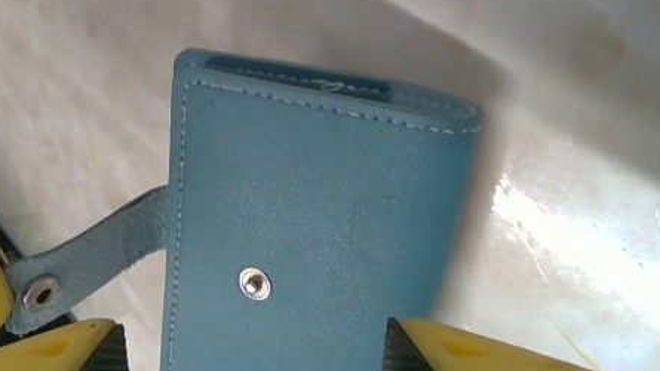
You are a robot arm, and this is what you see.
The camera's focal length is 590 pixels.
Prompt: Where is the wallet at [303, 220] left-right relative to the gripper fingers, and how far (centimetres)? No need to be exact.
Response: Right by 1 centimetre.

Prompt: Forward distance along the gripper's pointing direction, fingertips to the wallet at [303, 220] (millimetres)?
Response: 45 millimetres.

